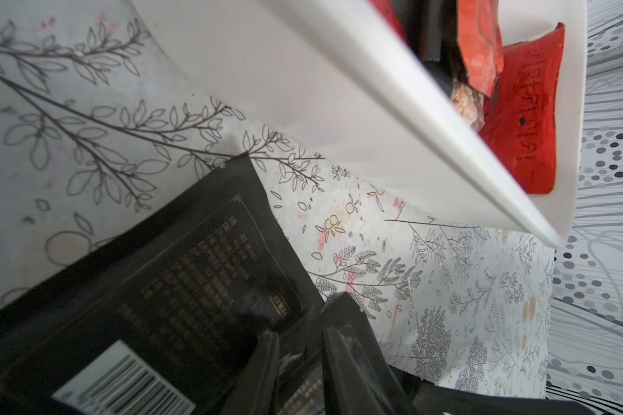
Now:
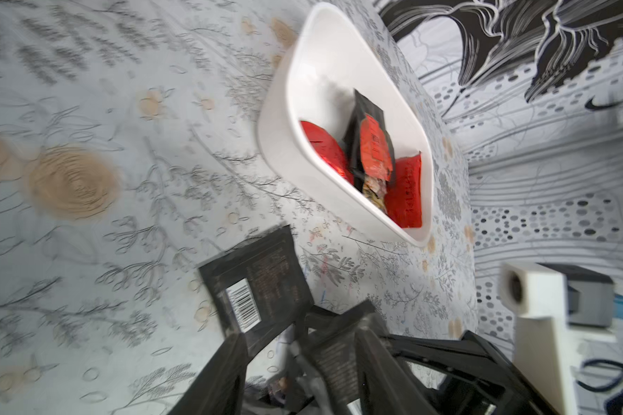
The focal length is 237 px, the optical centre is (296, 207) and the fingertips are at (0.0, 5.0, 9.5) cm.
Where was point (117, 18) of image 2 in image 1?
out of view
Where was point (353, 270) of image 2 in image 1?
[403, 280]
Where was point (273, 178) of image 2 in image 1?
[206, 109]
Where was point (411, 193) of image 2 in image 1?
[533, 122]
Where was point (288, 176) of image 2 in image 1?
[253, 107]
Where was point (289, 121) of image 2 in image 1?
out of view
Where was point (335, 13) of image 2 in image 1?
out of view
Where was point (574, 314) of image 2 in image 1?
out of view
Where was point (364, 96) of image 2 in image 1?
out of view
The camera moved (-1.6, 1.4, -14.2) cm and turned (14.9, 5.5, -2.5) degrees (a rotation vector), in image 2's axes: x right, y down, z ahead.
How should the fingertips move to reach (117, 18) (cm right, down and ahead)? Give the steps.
Same point in image 1: out of view, so can't triangulate
Depth ≈ 16.2 cm
Right of the camera ≈ -12.3 cm
Down from the camera ≈ -12.2 cm
Offset = (right, down, depth) − fingertips = (-12.3, -12.2, 16.2) − (0.0, 5.0, 9.5) = (-12.3, -17.2, 6.7) cm
Between the fingers? no
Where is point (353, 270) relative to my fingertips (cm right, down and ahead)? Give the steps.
Same point in image 1: (403, 280)
Lens distortion: small
Corrected for the turn = (403, 280) rotated by (-14.9, -5.5, 2.5) degrees = (383, 355)
Shift in y = 355 − 270 = 85 px
Pixels from centre = 355 − 207 = 148 px
Depth = (focal length × move down − pixels from centre × move ahead) / shift = (237 × 1.4 − 148 × (-14.2)) / 85 = (331.8 − (-2101.6)) / 85 = 2433.4 / 85 = 28.6 cm
Right of the camera ≈ 6.9 cm
Down from the camera ≈ 7.2 cm
Offset = (right, down, depth) − fingertips = (6.9, 7.2, 28.6) − (0.0, 5.0, 9.5) = (6.9, 2.2, 19.1) cm
Between the fingers? no
